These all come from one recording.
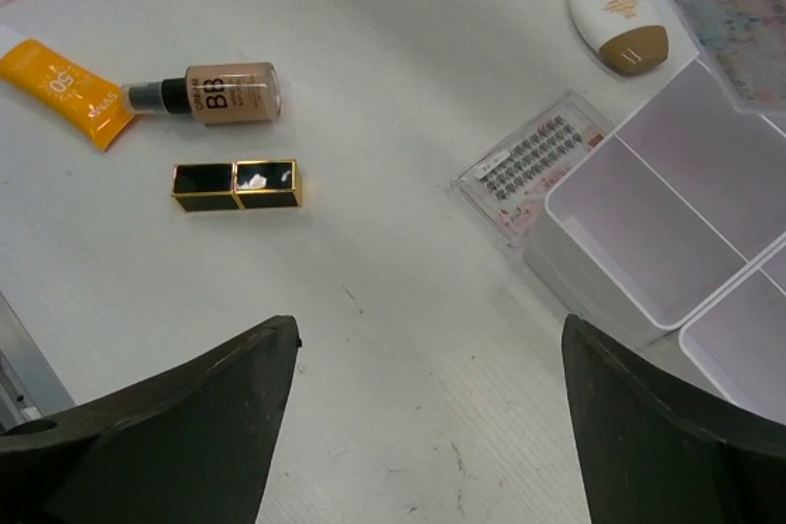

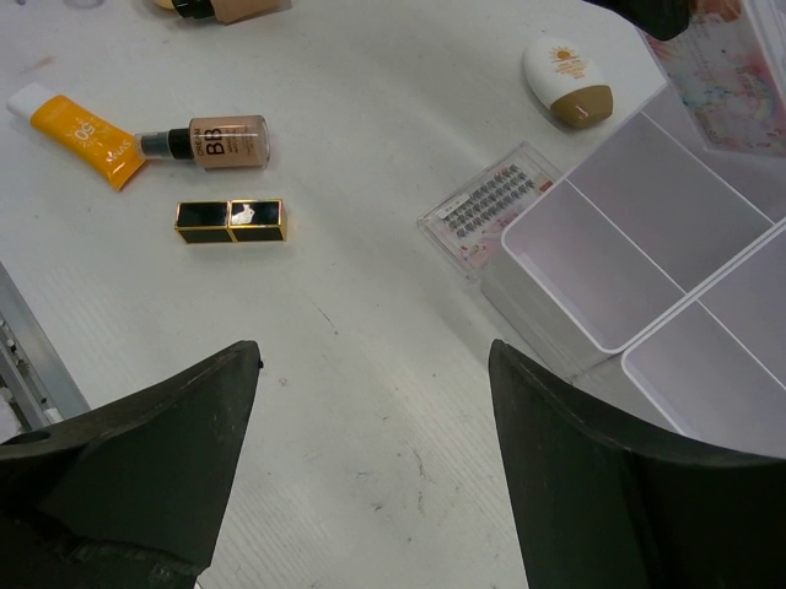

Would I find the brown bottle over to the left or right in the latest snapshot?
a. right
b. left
b
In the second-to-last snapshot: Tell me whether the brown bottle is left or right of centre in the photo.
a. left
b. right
a
